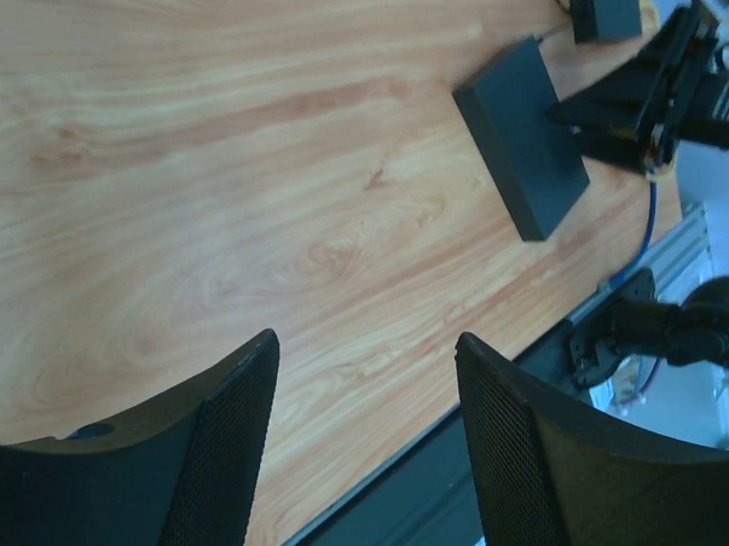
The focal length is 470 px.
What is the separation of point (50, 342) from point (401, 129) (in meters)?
0.268

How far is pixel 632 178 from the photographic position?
57.6 centimetres

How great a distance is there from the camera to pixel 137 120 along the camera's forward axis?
0.256 meters

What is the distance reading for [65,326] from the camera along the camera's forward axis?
0.239 m

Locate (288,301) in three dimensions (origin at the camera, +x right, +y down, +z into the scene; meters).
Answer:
(-0.050, 0.019, 0.311)

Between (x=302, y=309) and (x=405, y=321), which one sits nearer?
(x=302, y=309)

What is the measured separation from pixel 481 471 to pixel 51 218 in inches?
9.22

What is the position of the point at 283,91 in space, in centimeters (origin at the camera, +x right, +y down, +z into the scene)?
(-5.2, -11.8, 30.5)

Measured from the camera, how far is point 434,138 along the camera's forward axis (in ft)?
1.254

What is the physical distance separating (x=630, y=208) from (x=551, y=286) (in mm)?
188

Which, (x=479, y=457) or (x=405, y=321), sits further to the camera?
(x=405, y=321)

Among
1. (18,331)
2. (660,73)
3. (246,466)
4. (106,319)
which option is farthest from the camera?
(660,73)

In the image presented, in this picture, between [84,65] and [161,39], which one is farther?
[161,39]

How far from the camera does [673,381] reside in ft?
2.125

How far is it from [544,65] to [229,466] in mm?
443

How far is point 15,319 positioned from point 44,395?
0.040 m

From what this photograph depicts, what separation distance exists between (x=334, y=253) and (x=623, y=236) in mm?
411

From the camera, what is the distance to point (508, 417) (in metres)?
0.090

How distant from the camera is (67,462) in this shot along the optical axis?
4.5cm

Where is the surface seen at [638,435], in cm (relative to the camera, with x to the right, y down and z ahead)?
(4.2, 2.5, 7.1)

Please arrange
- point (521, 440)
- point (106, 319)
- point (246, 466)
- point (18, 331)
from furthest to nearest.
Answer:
point (106, 319)
point (18, 331)
point (246, 466)
point (521, 440)

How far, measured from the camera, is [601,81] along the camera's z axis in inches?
15.10

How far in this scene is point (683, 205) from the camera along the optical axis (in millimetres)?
711
